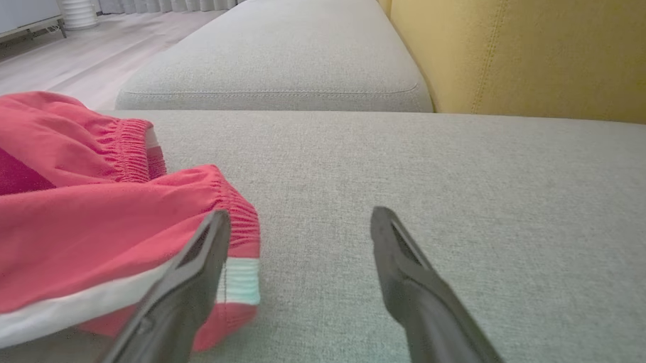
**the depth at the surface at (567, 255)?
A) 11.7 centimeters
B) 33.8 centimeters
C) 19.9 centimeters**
C)

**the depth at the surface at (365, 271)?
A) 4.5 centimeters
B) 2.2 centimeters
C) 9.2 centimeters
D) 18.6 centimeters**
D)

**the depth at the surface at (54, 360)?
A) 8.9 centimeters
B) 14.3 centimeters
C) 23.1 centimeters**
B)

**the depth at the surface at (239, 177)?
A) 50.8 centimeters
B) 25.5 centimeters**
B)

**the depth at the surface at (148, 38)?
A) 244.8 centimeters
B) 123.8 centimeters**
A)

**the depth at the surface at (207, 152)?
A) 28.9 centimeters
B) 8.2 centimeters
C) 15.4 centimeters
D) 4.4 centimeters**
A)

